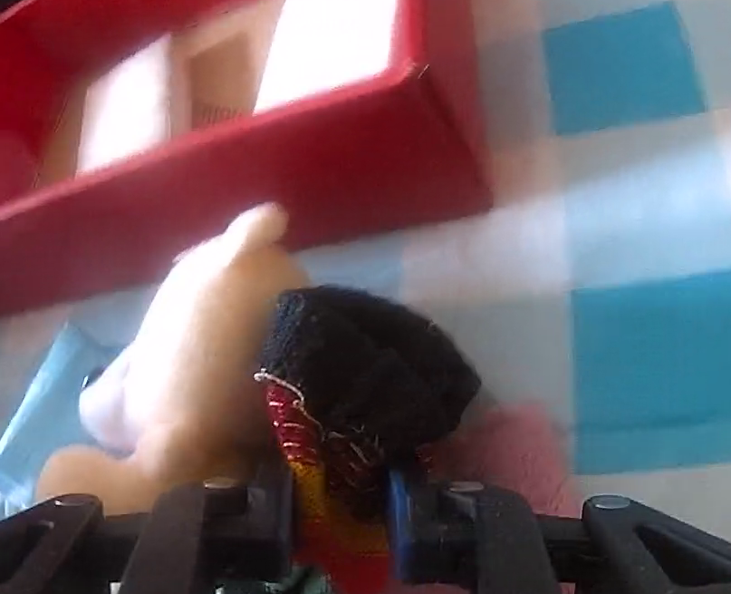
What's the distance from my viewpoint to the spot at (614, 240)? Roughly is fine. ~8 in
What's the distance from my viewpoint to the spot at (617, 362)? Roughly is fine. ~7 in
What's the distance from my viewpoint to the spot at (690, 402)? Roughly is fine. ~6 in
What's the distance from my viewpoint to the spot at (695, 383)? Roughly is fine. ~7 in
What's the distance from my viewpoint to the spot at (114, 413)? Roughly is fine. ~6 in
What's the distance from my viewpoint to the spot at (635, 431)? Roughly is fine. ~7 in
